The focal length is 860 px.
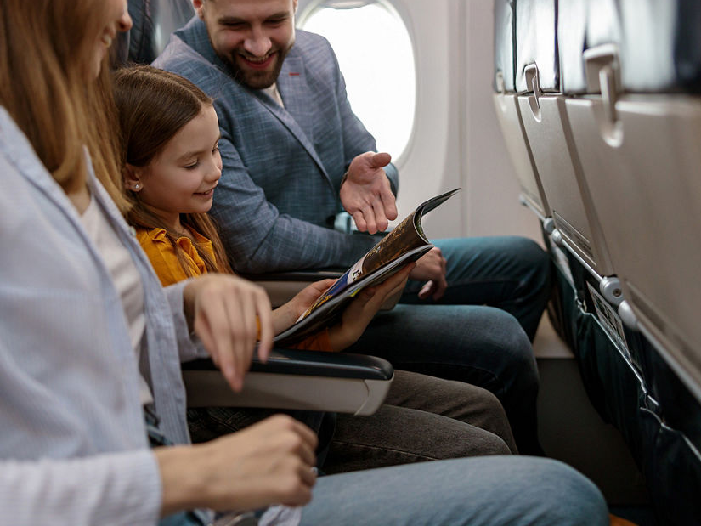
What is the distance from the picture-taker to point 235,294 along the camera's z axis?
47.3 inches

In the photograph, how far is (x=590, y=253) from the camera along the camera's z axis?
5.95ft

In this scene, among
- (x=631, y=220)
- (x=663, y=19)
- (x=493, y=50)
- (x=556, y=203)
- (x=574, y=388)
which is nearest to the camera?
(x=663, y=19)

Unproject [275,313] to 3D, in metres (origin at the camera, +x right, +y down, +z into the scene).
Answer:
(-0.16, 0.11, 1.87)

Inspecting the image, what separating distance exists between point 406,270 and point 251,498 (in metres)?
0.93

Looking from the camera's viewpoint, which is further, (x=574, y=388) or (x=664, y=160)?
(x=574, y=388)

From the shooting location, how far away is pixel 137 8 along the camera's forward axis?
8.63ft

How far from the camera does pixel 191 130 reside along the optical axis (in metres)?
1.83

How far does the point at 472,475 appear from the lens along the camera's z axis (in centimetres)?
130

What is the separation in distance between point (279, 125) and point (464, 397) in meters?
0.92

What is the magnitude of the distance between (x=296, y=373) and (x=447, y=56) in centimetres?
262

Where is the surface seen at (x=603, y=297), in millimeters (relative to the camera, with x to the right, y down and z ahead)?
(491, 67, 1690)

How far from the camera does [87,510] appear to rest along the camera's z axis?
804 millimetres

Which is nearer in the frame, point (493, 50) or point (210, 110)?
point (210, 110)

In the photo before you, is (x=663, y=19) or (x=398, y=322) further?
(x=398, y=322)

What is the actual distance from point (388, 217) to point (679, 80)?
5.31 feet

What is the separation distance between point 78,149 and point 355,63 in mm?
3093

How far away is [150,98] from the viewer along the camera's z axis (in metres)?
1.80

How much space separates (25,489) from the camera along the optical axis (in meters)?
0.78

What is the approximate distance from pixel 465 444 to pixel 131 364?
2.79 feet

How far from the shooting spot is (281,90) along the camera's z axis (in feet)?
8.30

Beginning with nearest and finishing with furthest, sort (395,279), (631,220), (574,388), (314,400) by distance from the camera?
(631,220) → (314,400) → (395,279) → (574,388)

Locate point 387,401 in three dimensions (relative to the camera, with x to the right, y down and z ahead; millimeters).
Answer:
(82, 314, 1965)
